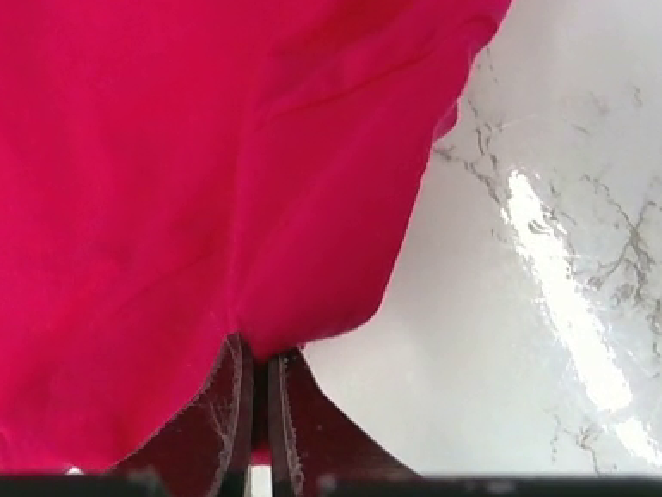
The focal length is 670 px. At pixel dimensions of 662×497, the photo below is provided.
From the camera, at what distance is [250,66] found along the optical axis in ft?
0.69

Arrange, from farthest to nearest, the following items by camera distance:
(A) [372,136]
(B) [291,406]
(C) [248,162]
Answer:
(C) [248,162] → (A) [372,136] → (B) [291,406]

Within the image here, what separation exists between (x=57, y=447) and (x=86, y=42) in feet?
0.46

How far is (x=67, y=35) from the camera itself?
217mm

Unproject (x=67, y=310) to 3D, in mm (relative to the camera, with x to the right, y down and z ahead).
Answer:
(-92, 22, 227)

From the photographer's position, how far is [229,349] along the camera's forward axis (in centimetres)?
13.1

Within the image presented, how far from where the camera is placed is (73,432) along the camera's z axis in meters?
0.22

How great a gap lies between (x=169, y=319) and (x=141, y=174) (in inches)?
1.93

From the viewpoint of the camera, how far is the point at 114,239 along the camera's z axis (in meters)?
0.22

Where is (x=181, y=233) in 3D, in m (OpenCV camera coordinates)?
(-0.050, -0.005, 0.219)

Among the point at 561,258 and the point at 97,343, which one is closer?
the point at 561,258

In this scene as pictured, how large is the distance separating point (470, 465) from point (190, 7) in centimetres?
17.0

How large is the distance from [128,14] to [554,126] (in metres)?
0.14

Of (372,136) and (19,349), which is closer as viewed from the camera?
(372,136)

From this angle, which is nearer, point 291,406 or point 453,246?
point 291,406

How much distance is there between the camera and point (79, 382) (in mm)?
226

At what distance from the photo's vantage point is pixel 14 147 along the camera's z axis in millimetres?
223

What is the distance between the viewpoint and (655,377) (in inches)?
8.01

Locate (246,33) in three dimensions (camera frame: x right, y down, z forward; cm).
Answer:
(-2.7, -6.7, 20.9)

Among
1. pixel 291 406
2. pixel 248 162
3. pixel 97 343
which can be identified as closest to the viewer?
pixel 291 406

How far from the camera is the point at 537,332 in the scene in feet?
0.68

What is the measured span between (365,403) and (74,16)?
15.9 cm

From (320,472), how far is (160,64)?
17.0 centimetres
